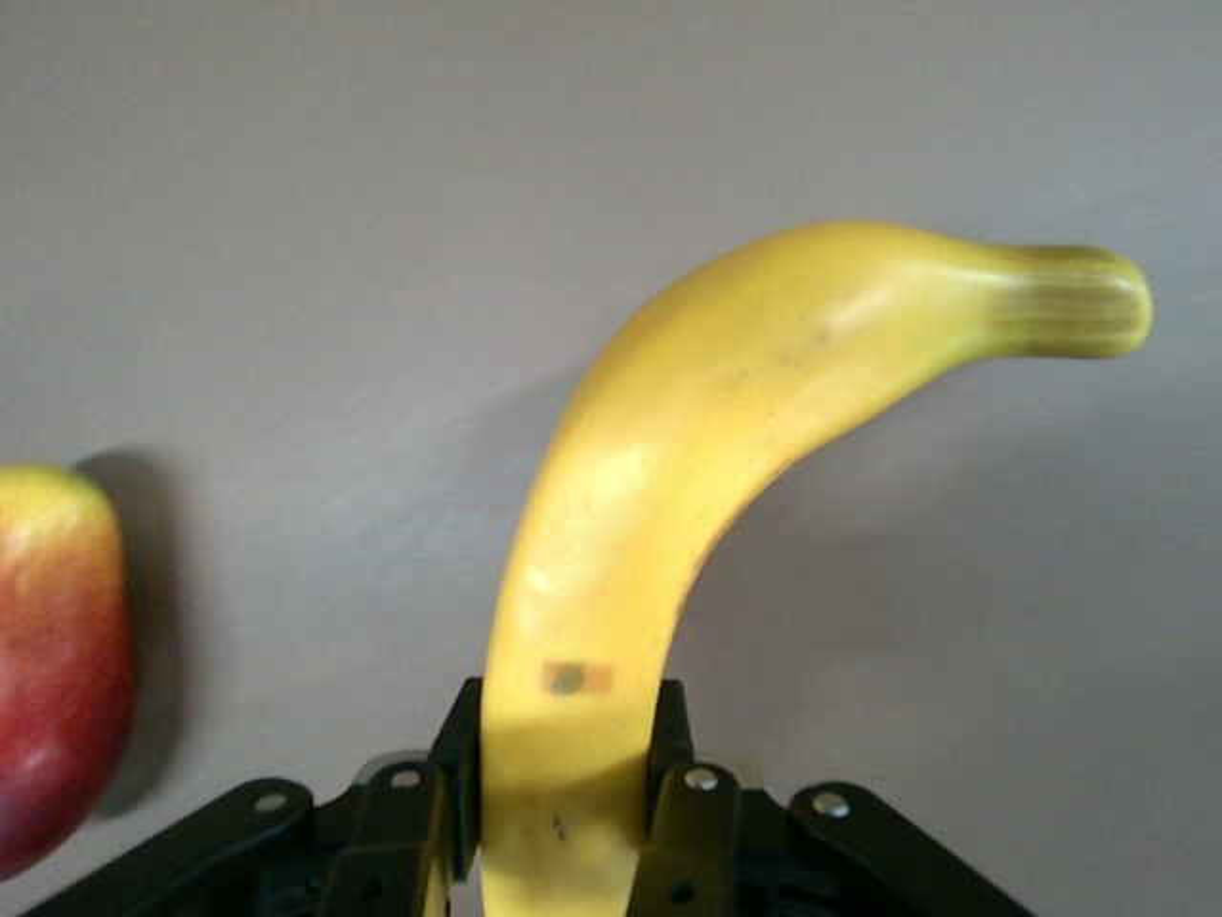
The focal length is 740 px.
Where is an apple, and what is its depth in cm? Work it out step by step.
Location: (65, 635)
Edges: (67, 470), (67, 835)
Size in pixels = 835 - 470 = 365 px
Actual size ~ 10.2 cm
Depth = focal length * actual size / size in pixels = 740 * 10.2 / 365 = 20.7 cm
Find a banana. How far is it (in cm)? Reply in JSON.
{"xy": [812, 325], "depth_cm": 11.7}
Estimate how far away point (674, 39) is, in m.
0.209
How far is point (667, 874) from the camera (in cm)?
8.8
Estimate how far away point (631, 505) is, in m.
0.120
